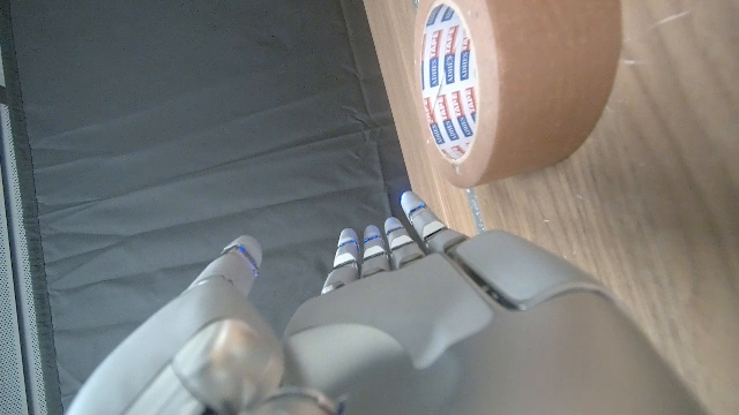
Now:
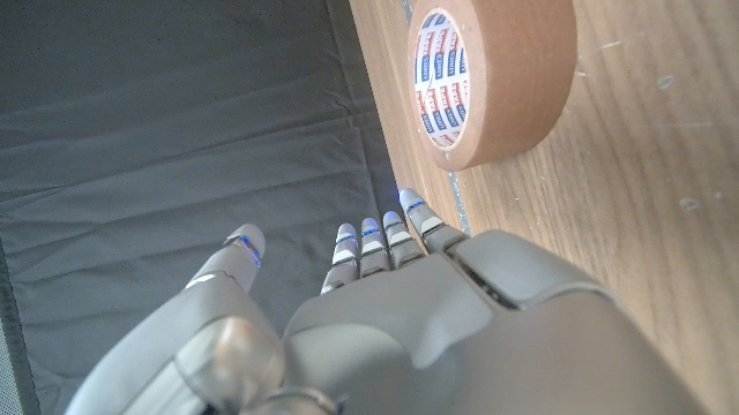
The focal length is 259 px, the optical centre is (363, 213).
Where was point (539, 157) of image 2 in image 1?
[574, 170]
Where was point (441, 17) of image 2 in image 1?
[448, 11]
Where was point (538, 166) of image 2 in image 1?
[573, 182]
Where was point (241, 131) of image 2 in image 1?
[259, 147]
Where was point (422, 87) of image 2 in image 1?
[430, 93]
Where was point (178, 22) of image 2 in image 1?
[205, 46]
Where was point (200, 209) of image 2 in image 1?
[217, 223]
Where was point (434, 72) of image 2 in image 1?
[444, 76]
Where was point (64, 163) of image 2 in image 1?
[99, 178]
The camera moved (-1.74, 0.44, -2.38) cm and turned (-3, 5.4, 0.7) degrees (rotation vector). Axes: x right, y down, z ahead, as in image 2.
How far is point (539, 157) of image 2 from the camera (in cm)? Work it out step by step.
In image 1: (574, 170)
Lens distortion: small
With the camera's turn undone = (574, 170) rotated by (3, -5.4, -0.7) degrees = (537, 157)
Parallax in x = 537 - 539 = -2 px, too small to triangulate
Depth ≈ 16.4 cm
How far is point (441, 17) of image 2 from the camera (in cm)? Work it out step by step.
In image 1: (448, 11)
Lens distortion: small, but non-square pixels can throw off triangulation
Depth ≈ 16.4 cm
